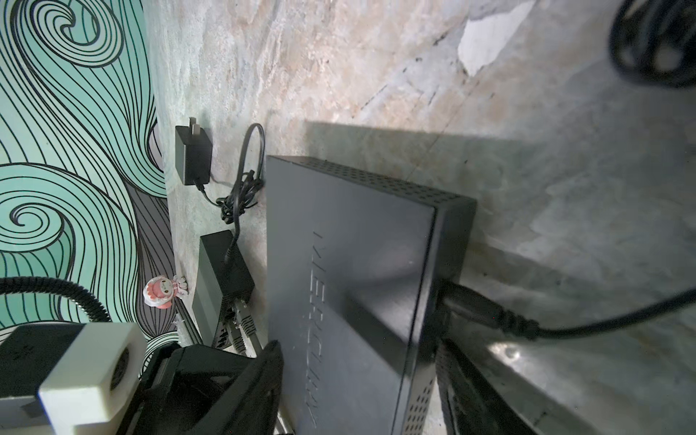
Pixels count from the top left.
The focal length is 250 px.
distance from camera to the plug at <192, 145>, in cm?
24.7 centimeters.
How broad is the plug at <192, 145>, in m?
0.038 meters.
